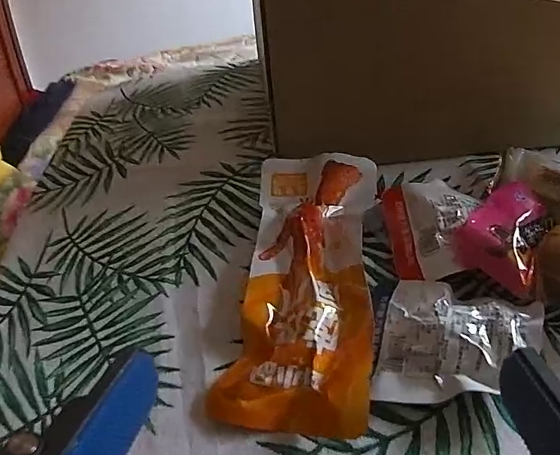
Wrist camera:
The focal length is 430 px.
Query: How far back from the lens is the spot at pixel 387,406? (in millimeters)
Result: Roughly 165mm.
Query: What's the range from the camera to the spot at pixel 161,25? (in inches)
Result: Roughly 75.4in.
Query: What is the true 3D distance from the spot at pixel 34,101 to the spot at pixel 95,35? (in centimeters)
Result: Roughly 108.5cm.
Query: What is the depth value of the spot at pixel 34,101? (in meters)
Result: Roughly 1.028m.
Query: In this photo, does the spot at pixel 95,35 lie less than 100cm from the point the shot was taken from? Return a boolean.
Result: False
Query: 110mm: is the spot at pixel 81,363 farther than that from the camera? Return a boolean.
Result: True
